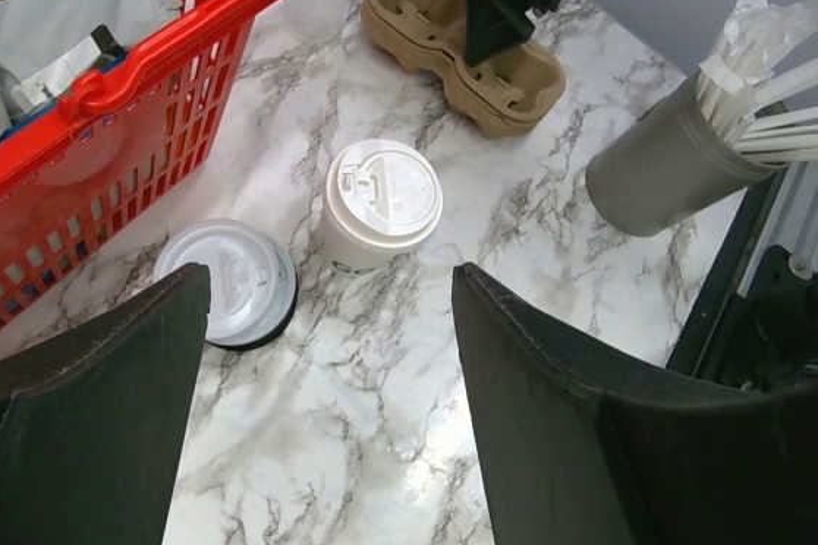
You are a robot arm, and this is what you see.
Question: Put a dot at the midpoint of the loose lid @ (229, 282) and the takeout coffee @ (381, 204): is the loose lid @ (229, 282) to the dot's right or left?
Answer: left

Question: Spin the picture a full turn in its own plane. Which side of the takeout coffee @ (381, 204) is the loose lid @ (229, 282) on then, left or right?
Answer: left

